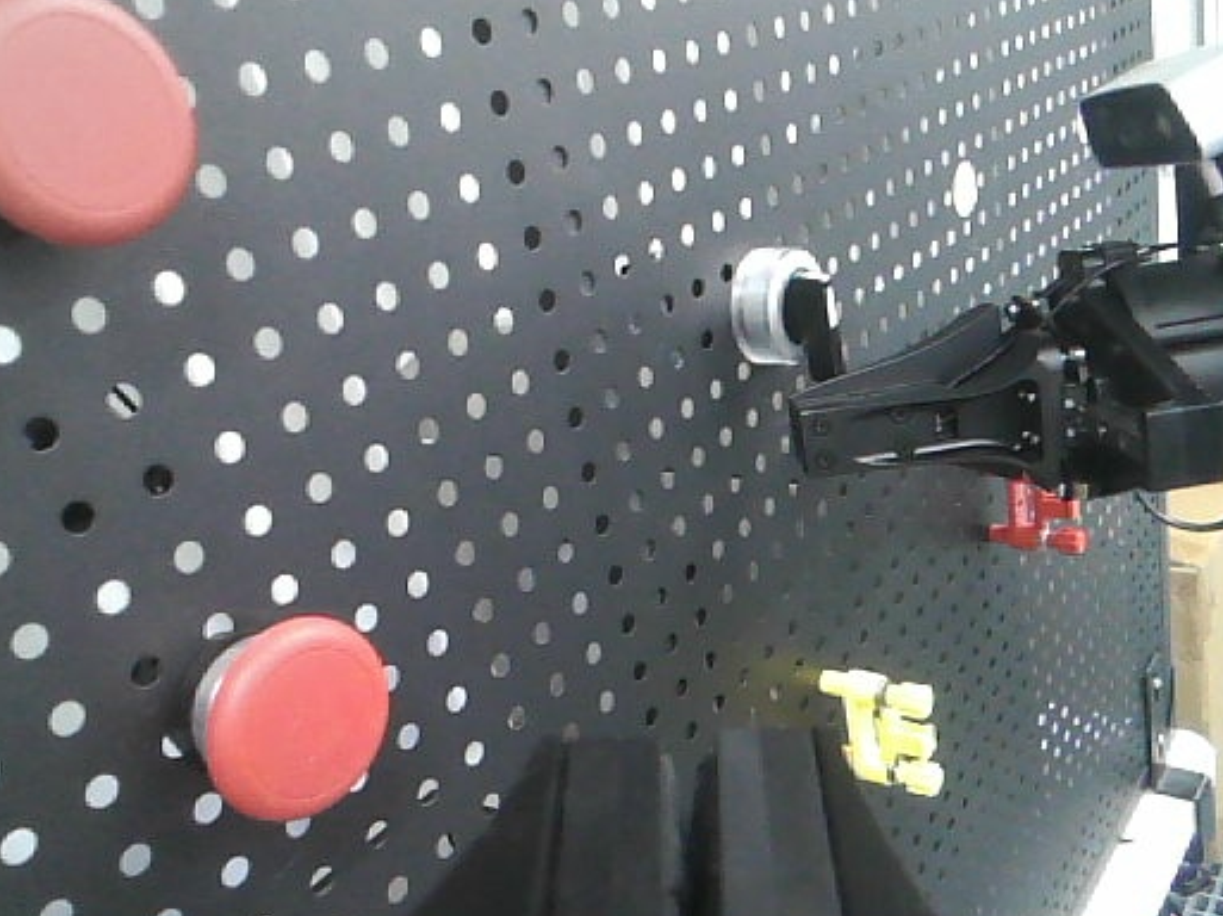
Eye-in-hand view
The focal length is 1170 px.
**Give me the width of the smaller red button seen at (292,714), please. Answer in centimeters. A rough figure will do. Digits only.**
4

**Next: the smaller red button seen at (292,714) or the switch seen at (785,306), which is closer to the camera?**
smaller red button

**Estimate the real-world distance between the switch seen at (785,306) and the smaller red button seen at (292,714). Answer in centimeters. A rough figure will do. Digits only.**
20

